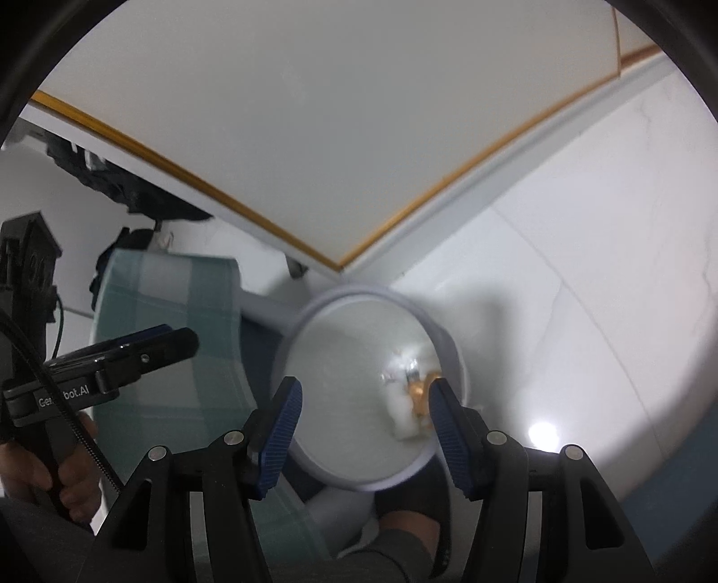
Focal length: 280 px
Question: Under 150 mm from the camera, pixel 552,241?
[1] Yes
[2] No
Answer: 2

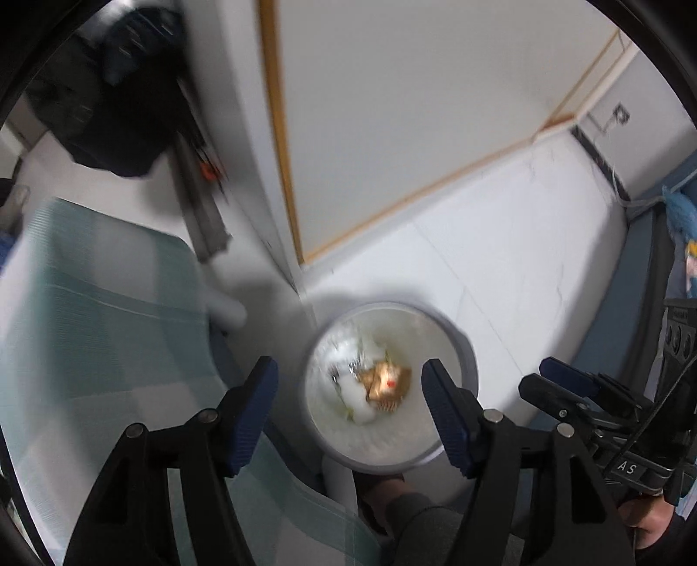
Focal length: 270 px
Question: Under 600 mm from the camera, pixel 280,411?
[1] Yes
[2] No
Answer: 1

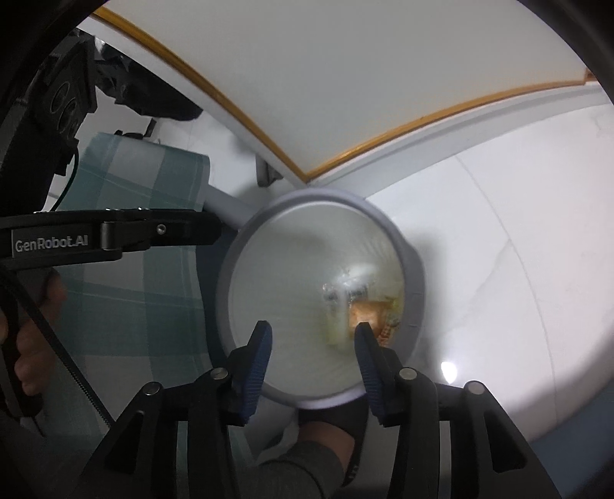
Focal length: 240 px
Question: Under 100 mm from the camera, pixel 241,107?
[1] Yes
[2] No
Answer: 2

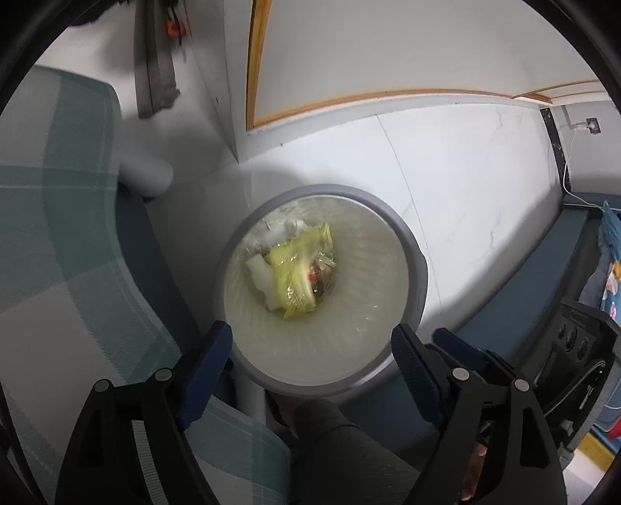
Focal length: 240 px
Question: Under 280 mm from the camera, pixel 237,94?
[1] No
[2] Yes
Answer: 2

